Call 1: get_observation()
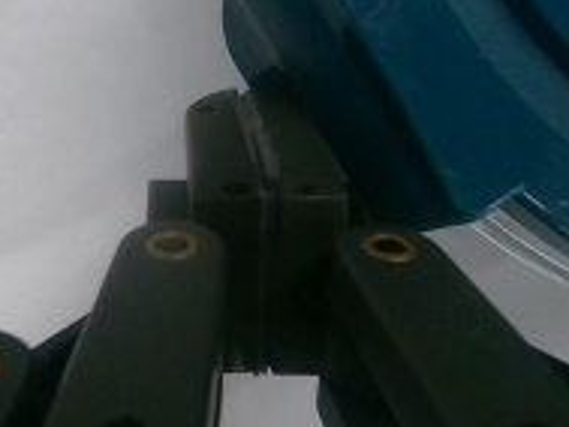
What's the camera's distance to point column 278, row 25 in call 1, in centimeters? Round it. 10 cm
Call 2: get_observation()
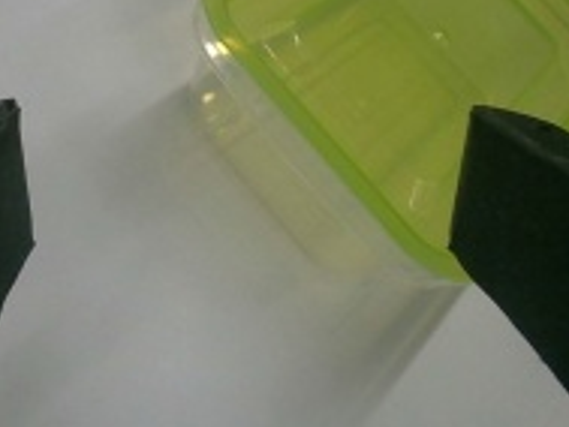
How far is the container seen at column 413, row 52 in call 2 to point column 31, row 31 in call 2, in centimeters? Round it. 15 cm
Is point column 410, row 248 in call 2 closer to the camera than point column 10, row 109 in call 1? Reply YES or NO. NO
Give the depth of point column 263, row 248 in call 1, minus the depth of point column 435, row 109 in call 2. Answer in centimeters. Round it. -18 cm
